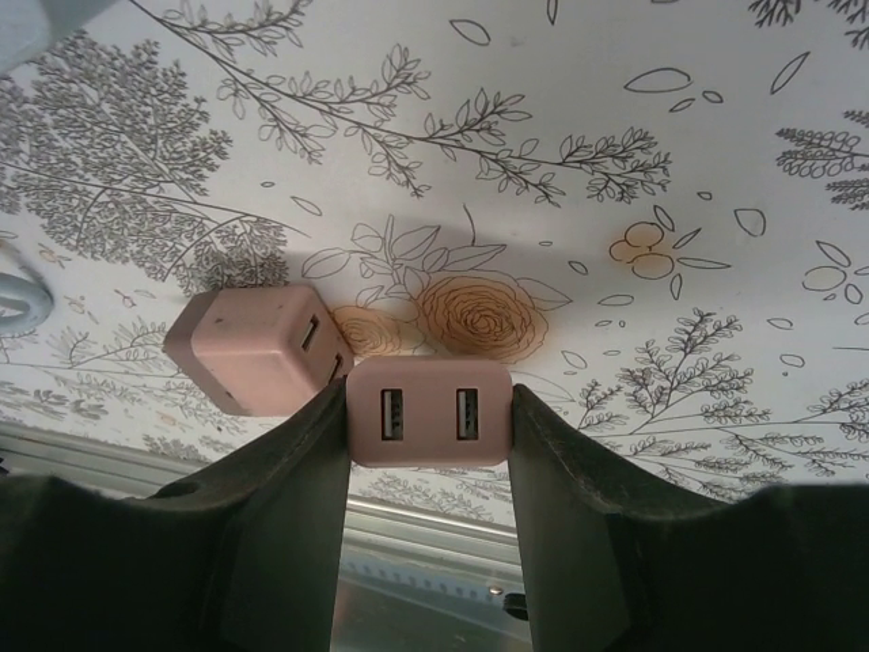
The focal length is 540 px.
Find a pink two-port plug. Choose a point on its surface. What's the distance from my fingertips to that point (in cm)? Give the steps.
Where the fingertips would meet: pixel (430, 392), depth ~ 14.9 cm
Pink two-port plug: pixel (429, 412), depth ~ 13.0 cm
Forward = object depth - fingertip depth = 13.0 - 14.9 = -1.9 cm
Right of the fingertips ~ 0.0 cm
Down from the fingertips ~ 0.2 cm
Straight-line distance = sqrt(forward**2 + right**2 + down**2) = sqrt((-1.9)**2 + 0.0**2 + 0.2**2) = 1.9 cm
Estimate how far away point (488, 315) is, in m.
0.16
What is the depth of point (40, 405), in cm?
30.0
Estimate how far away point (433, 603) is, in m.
0.42
